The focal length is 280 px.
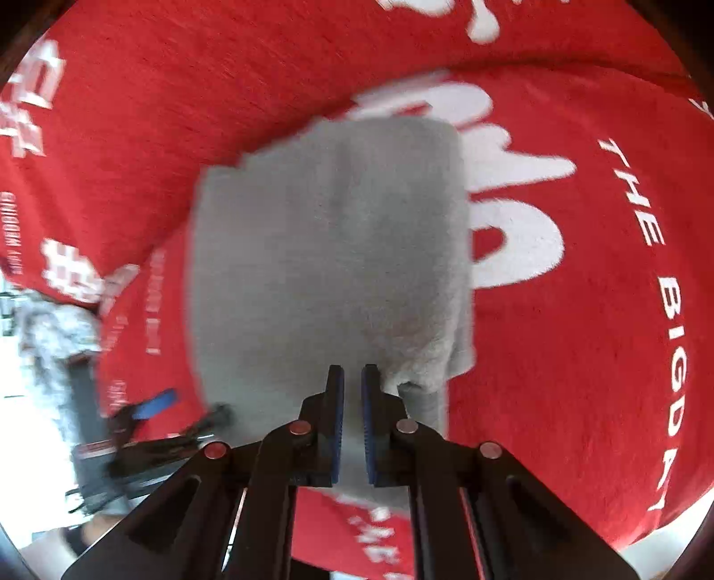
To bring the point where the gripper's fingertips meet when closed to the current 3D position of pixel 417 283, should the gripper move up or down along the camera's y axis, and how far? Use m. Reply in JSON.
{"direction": "up", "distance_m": 0.048}

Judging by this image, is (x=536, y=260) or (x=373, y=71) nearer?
(x=536, y=260)

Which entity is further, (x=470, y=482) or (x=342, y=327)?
(x=342, y=327)

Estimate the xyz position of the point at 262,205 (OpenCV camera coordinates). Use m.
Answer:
(-0.083, -0.088, 0.231)

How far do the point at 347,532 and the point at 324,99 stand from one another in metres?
0.392

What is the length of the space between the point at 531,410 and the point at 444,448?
0.329 ft

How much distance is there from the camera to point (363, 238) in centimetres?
18.0

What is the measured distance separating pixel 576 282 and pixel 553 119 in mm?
134

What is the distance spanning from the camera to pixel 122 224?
1.067ft

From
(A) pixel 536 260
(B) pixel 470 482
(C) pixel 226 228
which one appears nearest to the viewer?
(B) pixel 470 482

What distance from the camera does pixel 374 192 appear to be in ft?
0.579

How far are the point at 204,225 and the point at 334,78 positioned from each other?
195mm

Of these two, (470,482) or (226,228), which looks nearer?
(470,482)

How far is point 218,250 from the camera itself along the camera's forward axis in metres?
0.245

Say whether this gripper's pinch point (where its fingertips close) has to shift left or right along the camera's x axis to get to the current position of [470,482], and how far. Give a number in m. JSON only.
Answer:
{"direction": "right", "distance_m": 0.034}

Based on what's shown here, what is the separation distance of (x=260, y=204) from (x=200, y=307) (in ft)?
0.386

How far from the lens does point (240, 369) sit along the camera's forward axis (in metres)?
0.214

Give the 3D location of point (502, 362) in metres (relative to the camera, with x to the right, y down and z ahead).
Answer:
(0.085, 0.035, 0.142)

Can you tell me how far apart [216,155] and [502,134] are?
0.947 ft

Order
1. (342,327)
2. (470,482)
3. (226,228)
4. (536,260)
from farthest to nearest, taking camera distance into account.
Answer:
(226,228) > (342,327) > (536,260) > (470,482)

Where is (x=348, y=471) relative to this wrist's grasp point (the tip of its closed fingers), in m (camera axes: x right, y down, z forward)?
(-0.005, 0.068, 0.020)

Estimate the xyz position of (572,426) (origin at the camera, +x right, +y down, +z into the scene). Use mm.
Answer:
(130, 74, 116)

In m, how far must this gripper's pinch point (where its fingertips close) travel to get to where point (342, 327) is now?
0.059

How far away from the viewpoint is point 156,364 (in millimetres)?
338

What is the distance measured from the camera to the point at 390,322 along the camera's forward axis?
168 mm

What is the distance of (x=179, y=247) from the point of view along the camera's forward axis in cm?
35.4

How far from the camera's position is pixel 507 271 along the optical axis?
0.483ft
